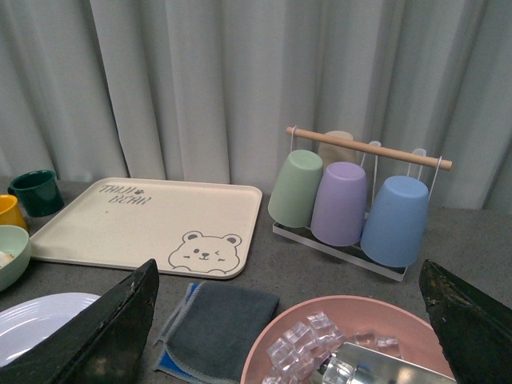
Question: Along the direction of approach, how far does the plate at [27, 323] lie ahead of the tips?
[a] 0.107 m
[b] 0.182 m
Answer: [b]

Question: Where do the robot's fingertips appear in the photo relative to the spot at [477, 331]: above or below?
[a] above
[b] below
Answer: [a]

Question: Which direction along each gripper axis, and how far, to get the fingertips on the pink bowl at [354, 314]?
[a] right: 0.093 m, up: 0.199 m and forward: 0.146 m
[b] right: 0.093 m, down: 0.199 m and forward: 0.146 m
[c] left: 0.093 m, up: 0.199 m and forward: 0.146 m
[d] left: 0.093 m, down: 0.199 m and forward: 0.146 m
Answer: [b]

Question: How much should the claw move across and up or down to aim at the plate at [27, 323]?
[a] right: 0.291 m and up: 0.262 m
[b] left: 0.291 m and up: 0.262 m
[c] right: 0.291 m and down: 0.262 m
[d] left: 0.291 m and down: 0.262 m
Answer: [d]

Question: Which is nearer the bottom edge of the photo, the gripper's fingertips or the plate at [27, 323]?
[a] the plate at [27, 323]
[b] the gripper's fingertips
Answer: [a]

